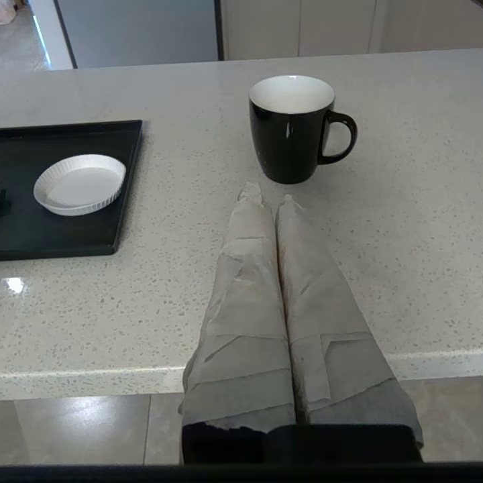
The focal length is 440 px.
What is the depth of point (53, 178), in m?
0.490
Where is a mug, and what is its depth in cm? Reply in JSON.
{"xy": [293, 131], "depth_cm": 42.8}
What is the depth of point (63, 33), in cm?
156.2
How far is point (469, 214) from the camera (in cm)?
44.7
